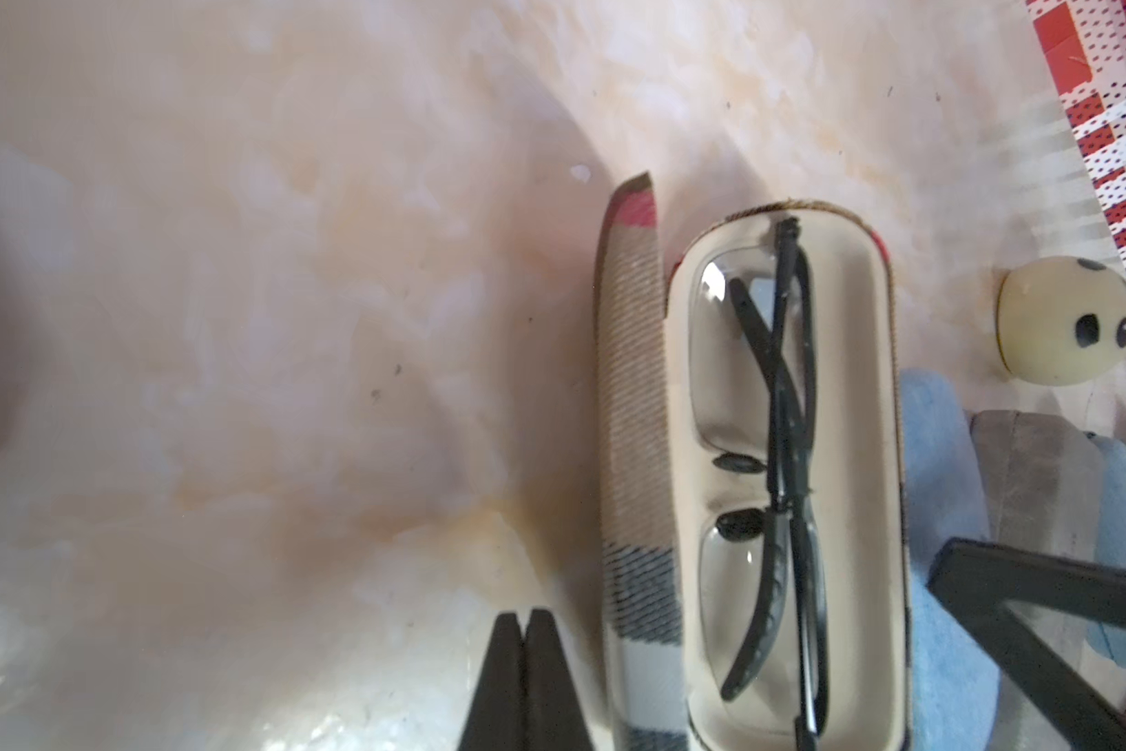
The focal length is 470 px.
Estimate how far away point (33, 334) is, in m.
0.083
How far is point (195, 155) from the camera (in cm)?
9.4
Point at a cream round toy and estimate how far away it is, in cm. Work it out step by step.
Position in the image: (1067, 307)
Edge pixels: (1068, 257), (1068, 384)
Size in the image = 384 - 257 = 127 px
Actual size ≈ 6.5 cm
Distance from the camera = focal length · actual size / size in the image = 470 · 6.5 / 127 = 24.1 cm
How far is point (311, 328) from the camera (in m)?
0.103
